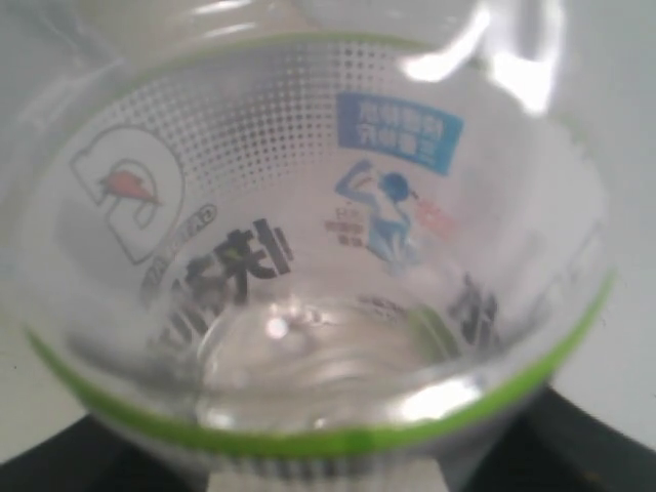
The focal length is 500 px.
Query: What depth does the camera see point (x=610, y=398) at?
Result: 250 millimetres
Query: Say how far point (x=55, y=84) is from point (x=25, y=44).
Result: 23 millimetres
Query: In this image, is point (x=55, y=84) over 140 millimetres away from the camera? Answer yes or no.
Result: yes
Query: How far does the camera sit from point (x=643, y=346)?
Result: 234 millimetres
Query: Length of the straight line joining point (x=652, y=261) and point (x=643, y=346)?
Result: 39 millimetres
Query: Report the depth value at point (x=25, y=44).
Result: 224 millimetres
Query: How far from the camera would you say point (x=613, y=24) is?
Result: 250 millimetres
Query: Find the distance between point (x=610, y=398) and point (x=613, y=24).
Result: 183 millimetres
